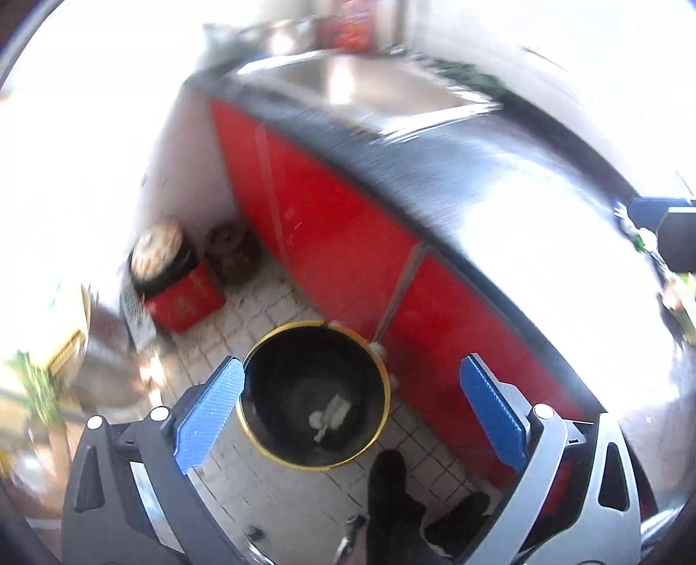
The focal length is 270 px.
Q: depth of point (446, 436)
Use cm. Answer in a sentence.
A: In this image, the depth of point (446, 436) is roughly 67.1 cm.
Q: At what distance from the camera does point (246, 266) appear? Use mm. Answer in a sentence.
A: The distance from the camera to point (246, 266) is 961 mm.
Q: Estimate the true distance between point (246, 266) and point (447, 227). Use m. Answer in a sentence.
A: Taking depth into account, point (246, 266) and point (447, 227) are 0.886 m apart.
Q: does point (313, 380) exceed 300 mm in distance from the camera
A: Yes
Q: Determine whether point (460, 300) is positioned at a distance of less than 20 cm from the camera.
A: No
